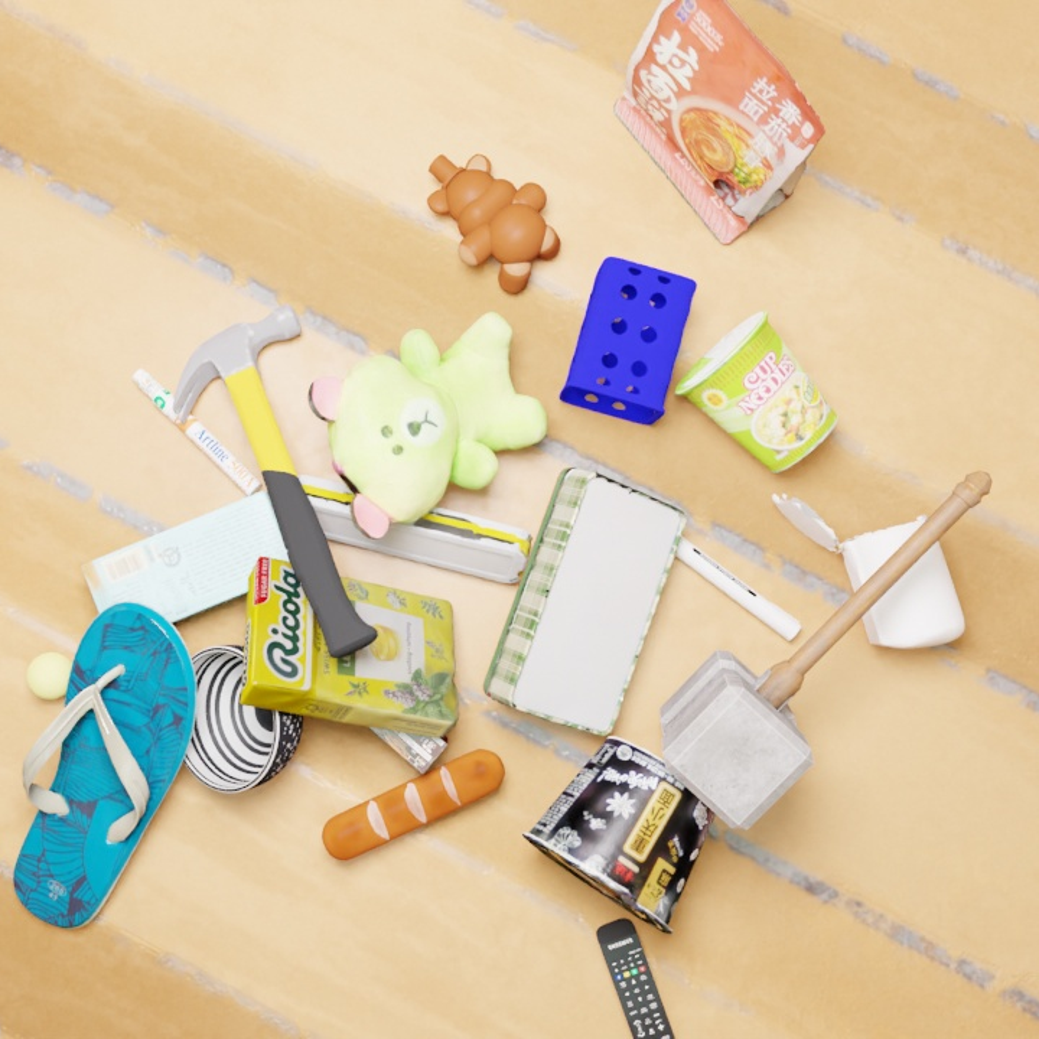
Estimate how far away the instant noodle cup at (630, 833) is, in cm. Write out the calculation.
Edges: (524, 833), (672, 931)
Physical size across the line of sight: about 14.3 cm
Apparent size = sqrt((672 - 524)^2 + (931 - 833)^2) = 178 px
Focal length: about 1320 px
Distance = focal length * physical size / apparent size = 1320 * 14.3 / 178 = 106.0 cm
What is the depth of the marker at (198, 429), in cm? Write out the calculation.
Edges: (135, 372), (255, 492)
Physical size across the line of sight: about 14.8 cm
Apparent size = sqrt((255 - 135)^2 + (492 - 372)^2) = 170 px
Distance = focal length * physical size / apparent size = 1320 * 14.8 / 170 = 114.9 cm
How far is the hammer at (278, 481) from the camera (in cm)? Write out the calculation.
Edges: (251, 322), (334, 657)
Physical size across the line of sight: about 28.1 cm
Apparent size = sqrt((334 - 251)^2 + (657 - 322)^2) = 345 px
Distance = focal length * physical size / apparent size = 1320 * 28.1 / 345 = 107.5 cm
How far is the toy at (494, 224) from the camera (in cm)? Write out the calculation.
Edges: (437, 156), (521, 292)
Physical size across the line of sight: about 13.7 cm
Apparent size = sqrt((521 - 437)^2 + (292 - 156)^2) = 160 px
Distance = focal length * physical size / apparent size = 1320 * 13.7 / 160 = 113.0 cm
